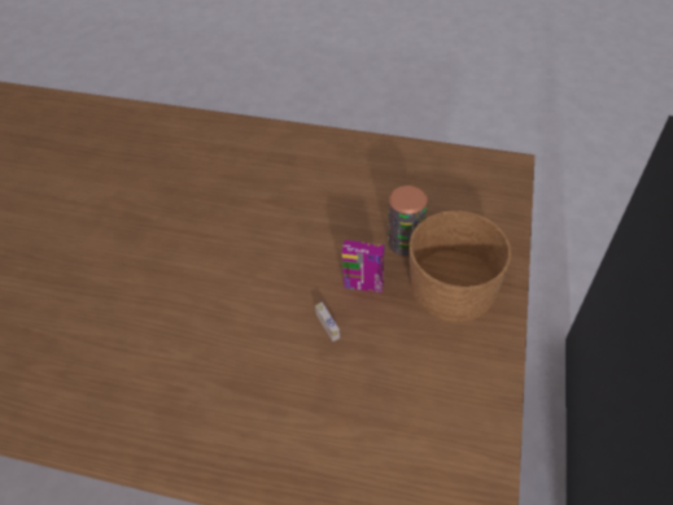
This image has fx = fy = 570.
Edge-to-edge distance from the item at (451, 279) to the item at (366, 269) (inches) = 1.6 inches
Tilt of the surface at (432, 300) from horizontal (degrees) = 86 degrees
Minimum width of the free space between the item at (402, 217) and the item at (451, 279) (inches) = 0.4 inches
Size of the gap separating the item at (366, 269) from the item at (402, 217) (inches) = 2.5 inches
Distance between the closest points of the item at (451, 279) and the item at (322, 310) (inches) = 5.7 inches
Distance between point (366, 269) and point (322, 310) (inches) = 3.9 inches
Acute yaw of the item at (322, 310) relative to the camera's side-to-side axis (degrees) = 62 degrees
